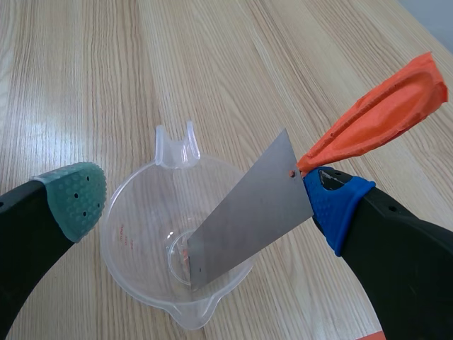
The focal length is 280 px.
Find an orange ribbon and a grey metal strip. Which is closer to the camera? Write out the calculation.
Orange ribbon: at (382, 114), depth ≈ 8.9 cm
Grey metal strip: at (248, 212), depth ≈ 15.3 cm
Compare the depths: 8.9 < 15.3
Answer: orange ribbon
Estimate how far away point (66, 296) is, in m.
0.218
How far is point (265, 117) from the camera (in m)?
0.311
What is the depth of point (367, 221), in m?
0.085
